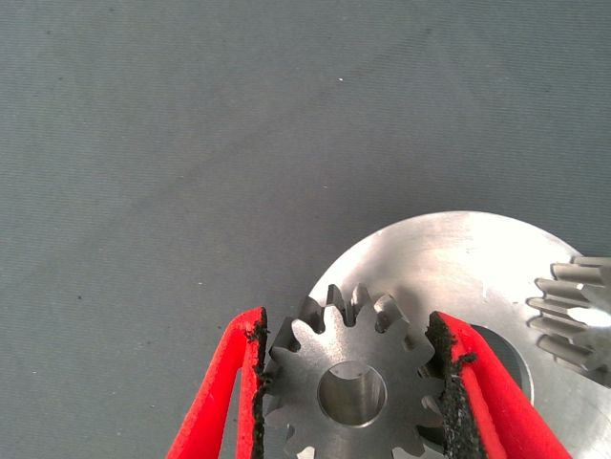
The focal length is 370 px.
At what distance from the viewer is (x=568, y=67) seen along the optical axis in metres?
0.149

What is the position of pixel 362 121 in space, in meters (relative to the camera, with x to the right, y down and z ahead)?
(0.021, -0.046, 0.152)

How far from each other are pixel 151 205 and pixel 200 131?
0.038 m

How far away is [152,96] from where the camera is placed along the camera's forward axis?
0.520 feet

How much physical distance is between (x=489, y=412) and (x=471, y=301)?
7.6 cm

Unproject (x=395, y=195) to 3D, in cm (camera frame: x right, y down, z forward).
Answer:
(3.4, -1.5, 15.0)

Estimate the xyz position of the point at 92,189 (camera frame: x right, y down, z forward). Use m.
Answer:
(-0.095, -0.019, 0.158)

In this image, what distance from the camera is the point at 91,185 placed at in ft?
0.520

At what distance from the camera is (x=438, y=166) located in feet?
0.491

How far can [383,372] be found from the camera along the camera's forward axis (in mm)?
81

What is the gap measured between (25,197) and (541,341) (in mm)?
218

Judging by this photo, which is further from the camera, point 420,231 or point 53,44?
point 53,44

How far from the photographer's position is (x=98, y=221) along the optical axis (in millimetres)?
158

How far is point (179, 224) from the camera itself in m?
0.155

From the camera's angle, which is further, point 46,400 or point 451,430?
point 46,400

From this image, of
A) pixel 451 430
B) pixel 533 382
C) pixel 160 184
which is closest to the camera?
pixel 451 430

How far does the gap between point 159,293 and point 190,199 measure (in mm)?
41

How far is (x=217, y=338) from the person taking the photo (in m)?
0.152

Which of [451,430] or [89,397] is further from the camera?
[89,397]

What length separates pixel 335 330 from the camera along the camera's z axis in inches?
3.25

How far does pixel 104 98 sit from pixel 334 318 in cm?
14.5

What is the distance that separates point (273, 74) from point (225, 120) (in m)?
0.028

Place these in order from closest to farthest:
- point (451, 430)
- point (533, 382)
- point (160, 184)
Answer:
point (451, 430) < point (533, 382) < point (160, 184)
